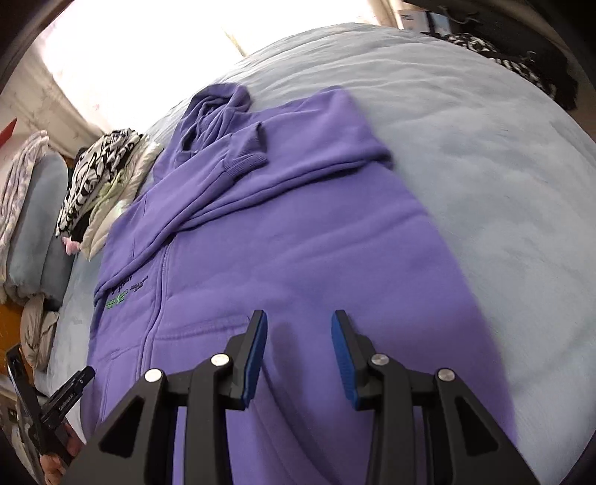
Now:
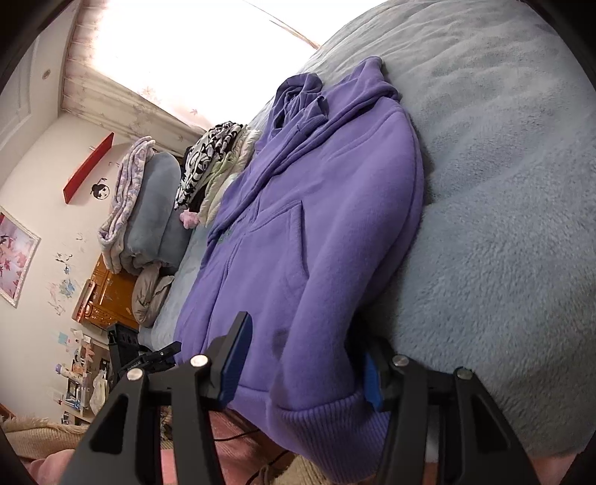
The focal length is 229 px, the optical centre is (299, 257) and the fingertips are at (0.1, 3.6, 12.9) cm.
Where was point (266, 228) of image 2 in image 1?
[191, 346]
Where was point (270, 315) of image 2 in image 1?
out of view
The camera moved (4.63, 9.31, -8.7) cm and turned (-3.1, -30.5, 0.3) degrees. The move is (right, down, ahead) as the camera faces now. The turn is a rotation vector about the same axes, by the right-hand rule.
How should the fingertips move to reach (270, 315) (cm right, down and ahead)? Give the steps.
In image 1: out of view, so can't triangulate
Depth by eye ≈ 14.3 cm
Right of the camera = (x - centre x) * depth / focal length = (270 - 299) * 14.3 / 229 = -1.8 cm
Down from the camera = (y - centre y) * depth / focal length = (315 - 257) * 14.3 / 229 = 3.6 cm
Offset = (right, down, depth) - fingertips = (-1.8, 3.6, 14.3) - (0.1, 3.6, 12.9) = (-1.9, 0.0, 1.4) cm
Between the fingers? maybe
